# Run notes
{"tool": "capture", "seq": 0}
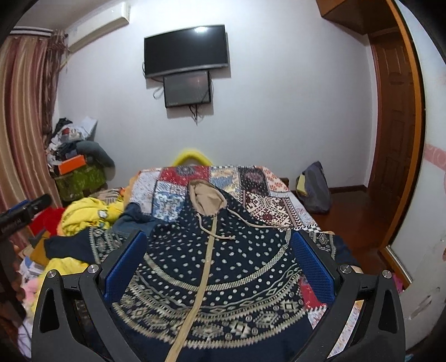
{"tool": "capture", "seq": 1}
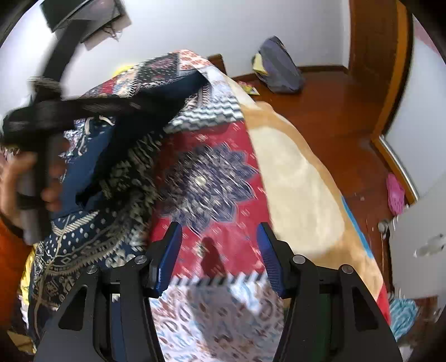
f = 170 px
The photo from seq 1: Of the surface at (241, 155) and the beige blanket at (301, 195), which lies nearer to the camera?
That's the beige blanket at (301, 195).
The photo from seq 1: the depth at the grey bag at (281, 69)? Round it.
The depth is 1.00 metres.
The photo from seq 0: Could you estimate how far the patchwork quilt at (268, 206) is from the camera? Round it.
0.66 metres from the camera.
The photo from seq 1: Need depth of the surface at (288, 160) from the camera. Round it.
About 0.21 metres from the camera.
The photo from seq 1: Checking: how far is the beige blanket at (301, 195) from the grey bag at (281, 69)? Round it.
About 1.25 metres, straight-line.
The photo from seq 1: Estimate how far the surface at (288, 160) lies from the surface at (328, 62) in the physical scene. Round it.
The distance is about 1.89 metres.
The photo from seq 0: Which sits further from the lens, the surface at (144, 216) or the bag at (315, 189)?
The farther one is the bag at (315, 189).
